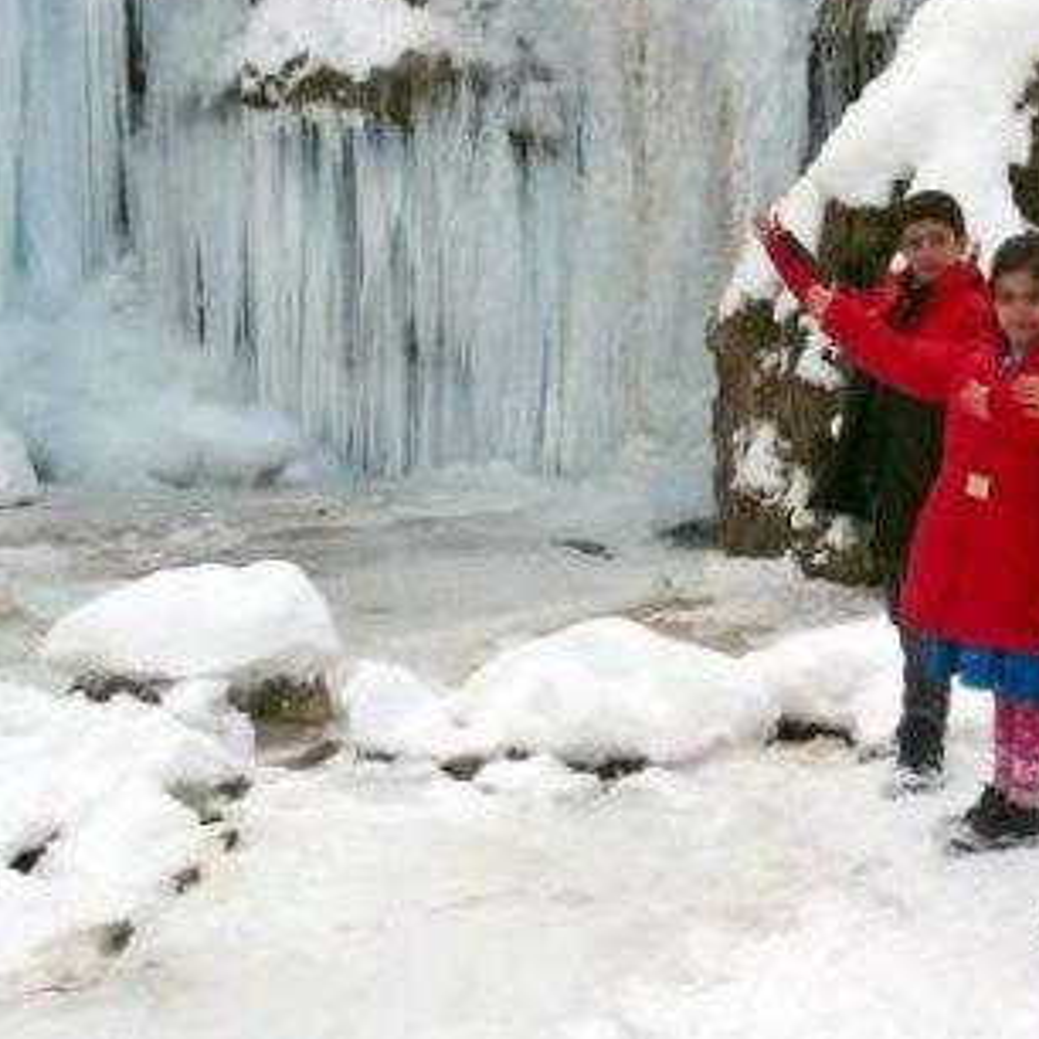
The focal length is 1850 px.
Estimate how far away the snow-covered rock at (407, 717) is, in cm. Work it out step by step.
Edges: (341, 714), (452, 714)
Real size ≈ 31.7 cm
Apparent size = 452 − 341 = 111 px
Depth = focal length × real size ÷ apparent size = 1850 × 31.7 ÷ 111 = 528.3 cm
